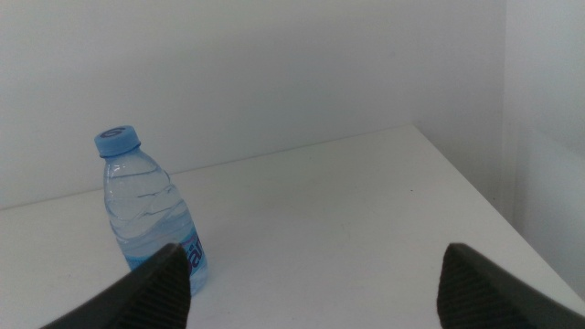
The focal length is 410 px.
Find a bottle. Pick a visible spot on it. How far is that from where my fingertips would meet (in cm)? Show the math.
Where the fingertips would meet: pixel (312, 278), depth: about 11.9 cm
Bottle: pixel (151, 222), depth: about 34.0 cm
Ahead = object depth - fingertip depth = 34.0 - 11.9 = 22.1 cm
Right of the fingertips: about -11.8 cm
Down from the fingertips: about 1.4 cm
Straight-line distance = sqrt(ahead^2 + right^2 + down^2) = sqrt(22.1^2 + (-11.8)^2 + 1.4^2) = 25.1 cm
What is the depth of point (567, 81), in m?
0.483
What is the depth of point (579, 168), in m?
0.492
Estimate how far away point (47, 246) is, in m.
0.516
